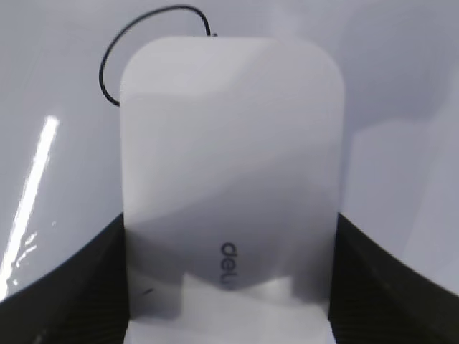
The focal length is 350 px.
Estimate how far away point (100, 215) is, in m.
0.21
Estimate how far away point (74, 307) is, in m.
0.07
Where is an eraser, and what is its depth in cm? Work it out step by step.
Pixel: (229, 158)
Edge pixels: (122, 190), (339, 190)
Apparent size = 339 - 122 = 217 px
True size ~ 6.3 cm
Depth = focal length * true size / apparent size = 350 * 6.3 / 217 = 10.2 cm
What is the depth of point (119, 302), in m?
0.10
